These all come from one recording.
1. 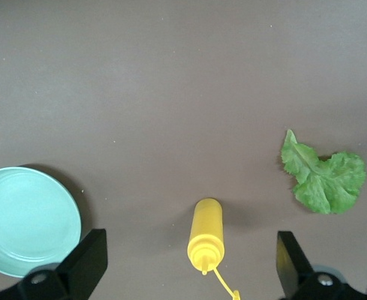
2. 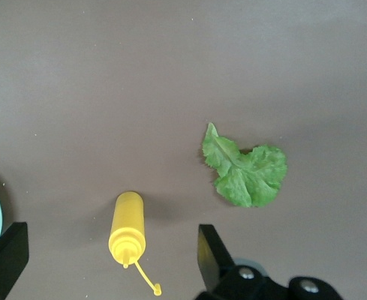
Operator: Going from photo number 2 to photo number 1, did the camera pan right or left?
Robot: Left.
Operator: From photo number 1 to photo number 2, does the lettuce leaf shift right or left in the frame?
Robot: Left.
